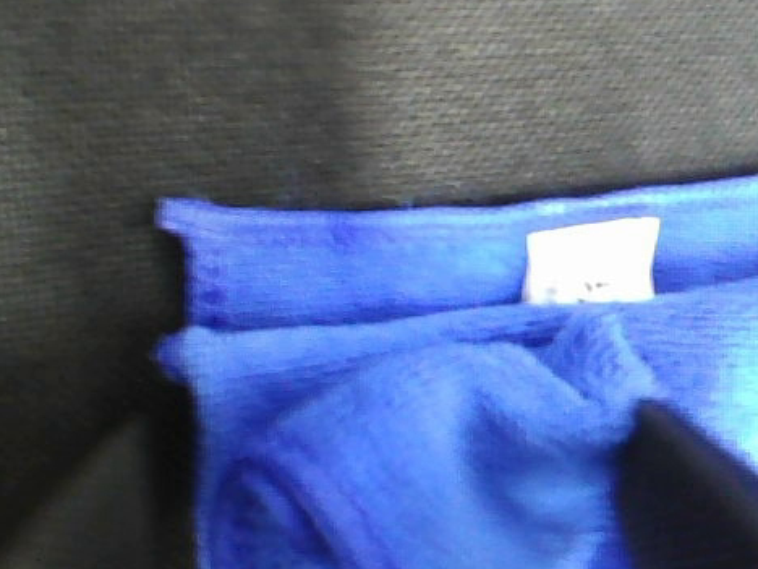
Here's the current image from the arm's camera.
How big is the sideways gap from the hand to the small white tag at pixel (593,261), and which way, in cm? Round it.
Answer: right by 4 cm
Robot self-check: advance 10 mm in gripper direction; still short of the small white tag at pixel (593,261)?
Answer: yep
